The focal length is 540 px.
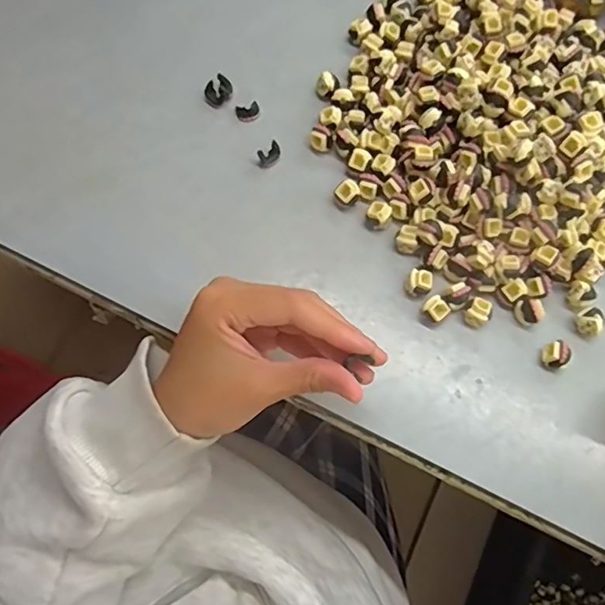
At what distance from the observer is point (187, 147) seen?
37.6cm

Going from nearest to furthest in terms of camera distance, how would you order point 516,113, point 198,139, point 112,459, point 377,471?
point 112,459 < point 516,113 < point 198,139 < point 377,471

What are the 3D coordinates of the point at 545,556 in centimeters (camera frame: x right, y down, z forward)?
(37.8, 39.4, 79.5)

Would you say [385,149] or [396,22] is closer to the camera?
[385,149]

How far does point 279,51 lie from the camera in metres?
0.40

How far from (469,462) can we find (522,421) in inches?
1.63

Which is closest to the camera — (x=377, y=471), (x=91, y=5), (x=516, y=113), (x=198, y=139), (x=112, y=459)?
(x=112, y=459)

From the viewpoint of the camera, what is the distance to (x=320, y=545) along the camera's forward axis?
365mm

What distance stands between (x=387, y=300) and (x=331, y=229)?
60 mm

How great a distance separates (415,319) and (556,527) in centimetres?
14.3

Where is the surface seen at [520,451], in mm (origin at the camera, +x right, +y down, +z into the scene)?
(127, 87, 303)

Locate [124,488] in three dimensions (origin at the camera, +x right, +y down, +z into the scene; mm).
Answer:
(-96, 102, 295)

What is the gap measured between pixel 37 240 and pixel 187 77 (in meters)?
0.15

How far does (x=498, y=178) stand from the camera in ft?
1.10

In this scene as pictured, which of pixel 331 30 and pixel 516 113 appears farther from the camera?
pixel 331 30

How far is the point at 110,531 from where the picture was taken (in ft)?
0.93

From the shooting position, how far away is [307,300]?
25.7 cm

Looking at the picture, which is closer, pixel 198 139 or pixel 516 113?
pixel 516 113

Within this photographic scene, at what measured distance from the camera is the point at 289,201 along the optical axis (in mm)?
361

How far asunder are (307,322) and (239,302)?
0.03m

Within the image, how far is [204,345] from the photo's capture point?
0.26m

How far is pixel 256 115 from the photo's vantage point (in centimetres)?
38.3
